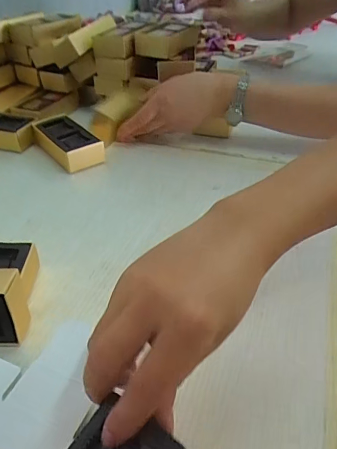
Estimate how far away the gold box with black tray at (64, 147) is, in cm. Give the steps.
Opposite edges: (45, 119), (95, 166)
True size ≈ 9.6 cm
Size in pixels = sqrt((95 - 45)^2 + (166 - 119)^2) = 69 px
Focal length ≈ 410 px
Distance = focal length * true size / size in pixels = 410 * 9.6 / 69 = 57.0 cm
